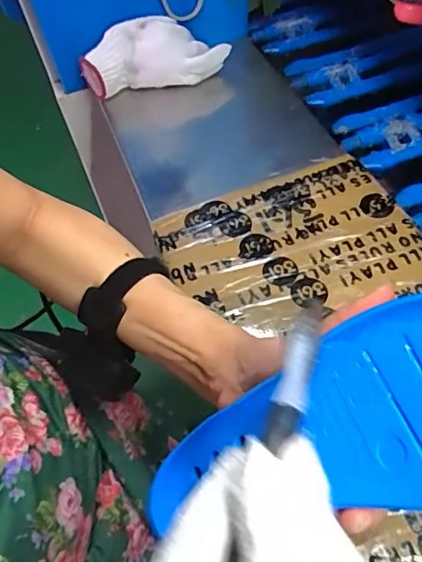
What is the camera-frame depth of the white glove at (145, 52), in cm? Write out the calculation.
Opposite edges: (80, 69), (231, 45)
True size across the line of sight ≈ 19.9 cm
Size in the image = √((231 − 80)² + (69 − 45)²) = 153 px
Focal length ≈ 500 px
Distance from the camera = focal length × true size / size in the image = 500 × 19.9 / 153 = 65.0 cm
